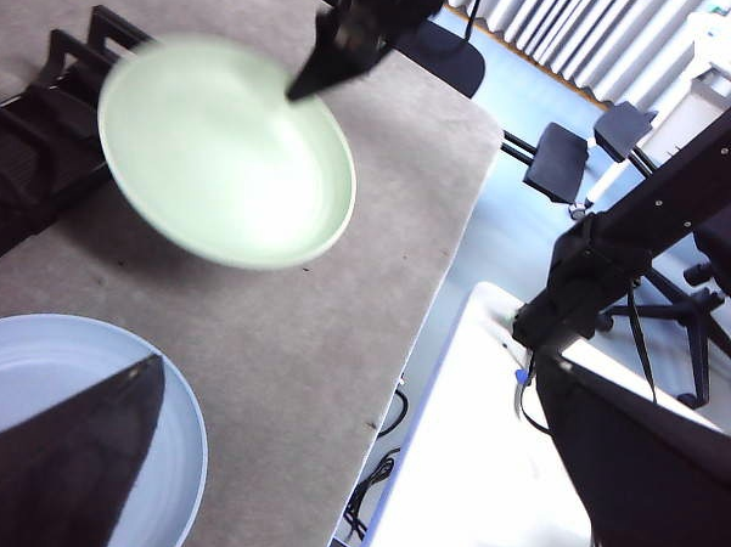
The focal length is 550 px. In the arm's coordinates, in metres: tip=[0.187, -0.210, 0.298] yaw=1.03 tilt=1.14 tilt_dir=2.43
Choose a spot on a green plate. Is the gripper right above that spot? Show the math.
Green plate: pixel (237, 172)
Where the gripper would land: below the image
Offset right in the image: about -0.028 m
Offset up in the image: about 0.293 m
Image right, in the arm's axes = (cos(yaw), sin(yaw)) = (cos(1.03), sin(1.03)) = (0.515, 0.857)
Image up, in the arm's axes = (-sin(yaw), cos(yaw)) = (-0.857, 0.515)
Move = offset right * image right + offset up * image up = -0.028 * (0.515, 0.857) + 0.293 * (-0.857, 0.515) = (-0.266, 0.127) m
New position = tip + move = (0.187, -0.210) + (-0.266, 0.127) = (-0.079, -0.083) m
Distance to move = sqrt((-0.266)^2 + 0.127^2) = 0.295 m
Lined up (within 0.02 m)? 0.295 >= 0.02, so no
